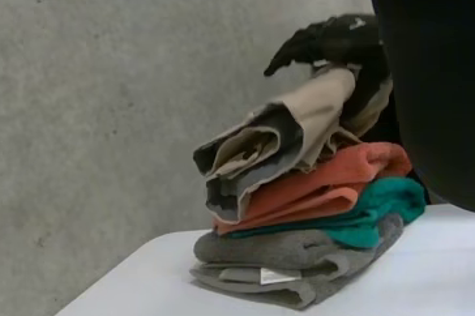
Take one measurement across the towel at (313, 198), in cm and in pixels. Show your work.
Actual size ≈ 5.2 cm
Opposite edges: (302, 172), (322, 216)
Size in pixels = √((322 − 302)² + (216 − 172)²) = 48 px
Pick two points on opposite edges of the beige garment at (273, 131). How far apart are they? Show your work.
Actual size ≈ 7.1 cm
Opposite edges: (260, 110), (297, 167)
Size in pixels = √((297 − 260)² + (167 − 110)²) = 68 px
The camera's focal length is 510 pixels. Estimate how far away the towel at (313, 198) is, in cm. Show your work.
Distance = focal length × actual size / size in pixels = 510 × 5.2 / 48 = 55.2 cm
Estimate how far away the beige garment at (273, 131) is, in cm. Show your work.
Distance = focal length × actual size / size in pixels = 510 × 7.1 / 68 = 53.2 cm
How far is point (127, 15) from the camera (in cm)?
103.4
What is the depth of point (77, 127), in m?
0.87
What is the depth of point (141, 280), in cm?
77.2
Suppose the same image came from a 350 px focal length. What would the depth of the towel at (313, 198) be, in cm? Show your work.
Distance = focal length × actual size / size in pixels = 350 × 5.2 / 48 = 37.9 cm
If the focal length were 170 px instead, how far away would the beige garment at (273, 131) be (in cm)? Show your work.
Distance = focal length × actual size / size in pixels = 170 × 7.1 / 68 = 17.8 cm
